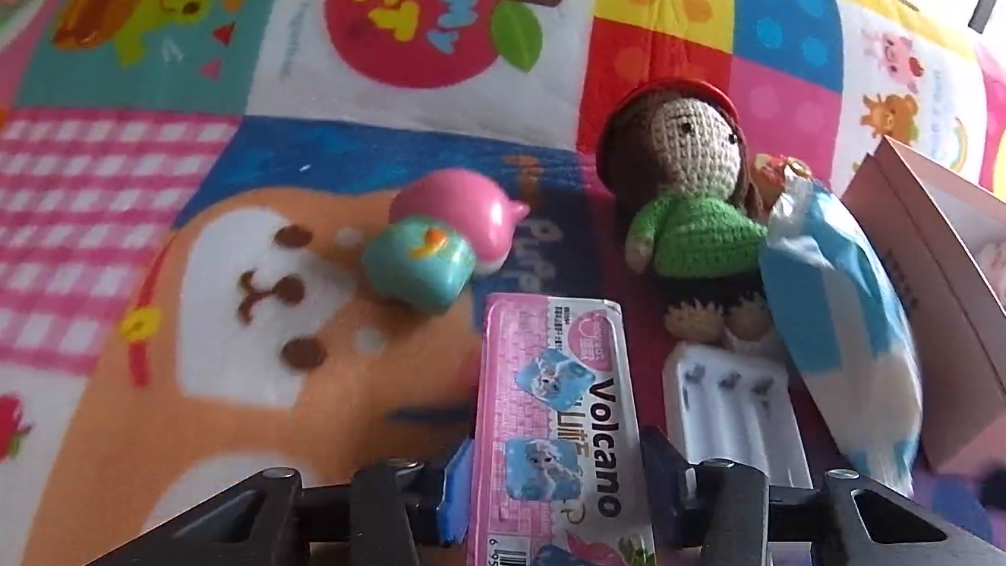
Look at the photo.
1. Need to know the nearer one: the teal plastic toy at pixel (417,263) or the knitted doll at pixel (670,156).
the teal plastic toy
2. What's the straight distance from the knitted doll at pixel (670,156) over to the teal plastic toy at pixel (417,263)? Use inches.
around 5 inches
